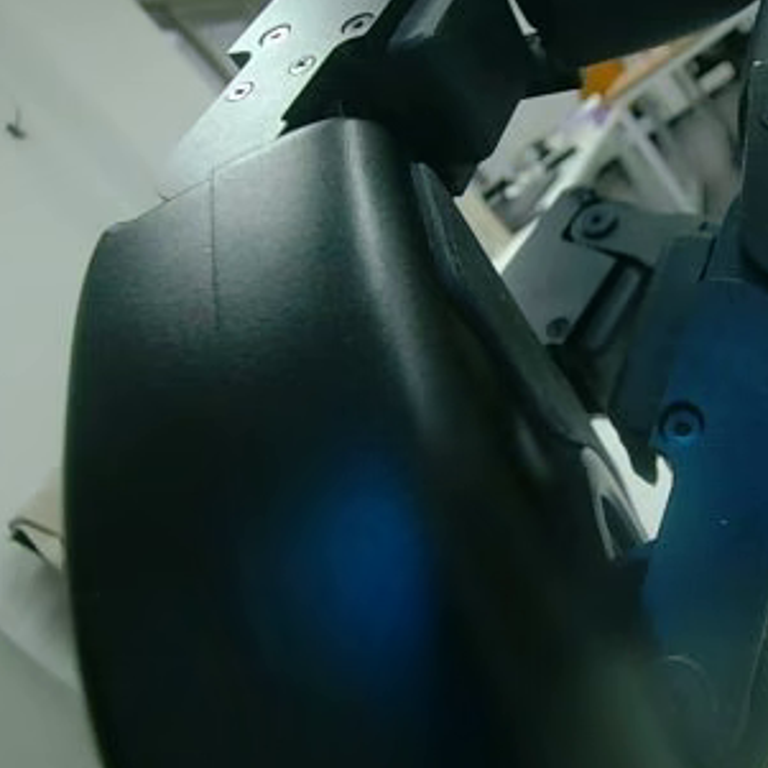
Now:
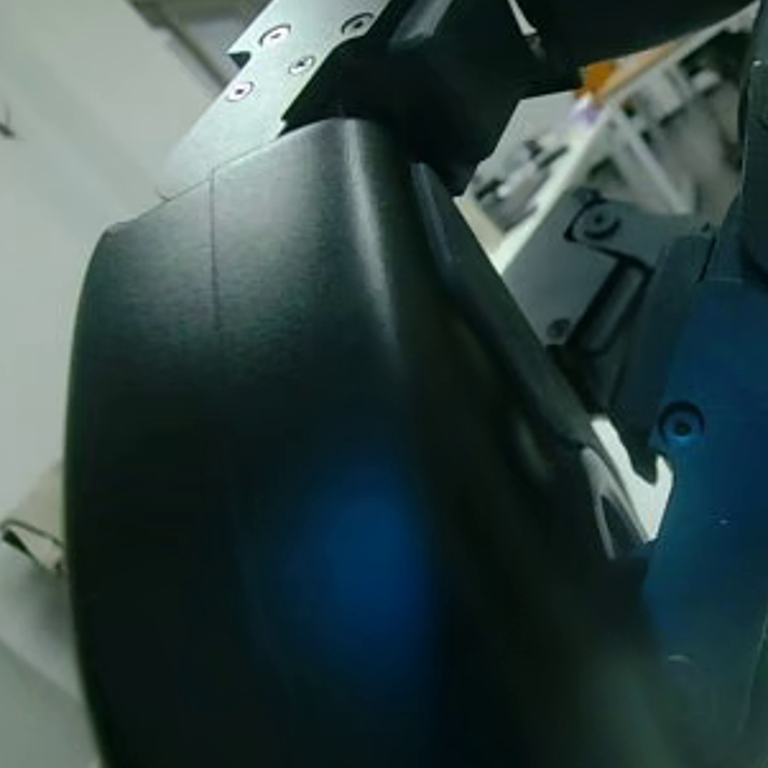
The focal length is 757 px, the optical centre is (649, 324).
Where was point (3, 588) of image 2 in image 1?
[13, 587]
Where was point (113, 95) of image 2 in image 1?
[121, 96]
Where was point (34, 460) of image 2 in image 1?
[43, 460]
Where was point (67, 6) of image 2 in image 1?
[76, 7]
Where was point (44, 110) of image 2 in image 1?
[53, 111]
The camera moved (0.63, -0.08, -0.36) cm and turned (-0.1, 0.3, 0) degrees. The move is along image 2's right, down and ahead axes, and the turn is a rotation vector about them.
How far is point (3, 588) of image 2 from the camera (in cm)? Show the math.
In image 1: (13, 587)
Lens distortion: small
Without the rotation = (13, 587) rotated by (0.1, -0.3, 0) degrees = (7, 587)
Parallax in x = 7 − 3 = 4 px, too small to triangulate
Depth by eye ≈ 106.7 cm
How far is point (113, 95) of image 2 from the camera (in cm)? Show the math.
In image 1: (121, 96)
Lens distortion: small
Without the rotation = (121, 96) rotated by (0.1, -0.3, 0) degrees = (115, 94)
Parallax in x = 115 − 113 = 2 px, too small to triangulate
Depth by eye ≈ 181.2 cm
